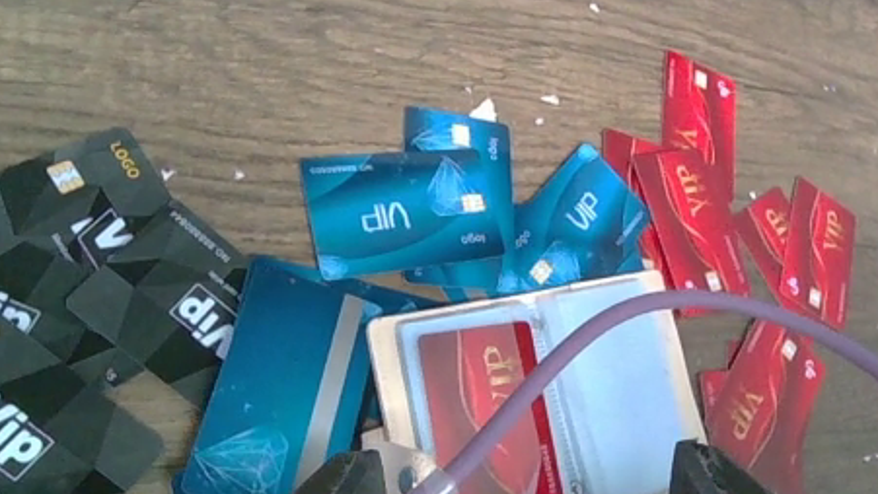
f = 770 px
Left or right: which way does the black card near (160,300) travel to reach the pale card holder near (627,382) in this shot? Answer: right
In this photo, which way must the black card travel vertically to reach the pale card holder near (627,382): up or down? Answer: down
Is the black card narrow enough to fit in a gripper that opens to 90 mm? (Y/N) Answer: Y
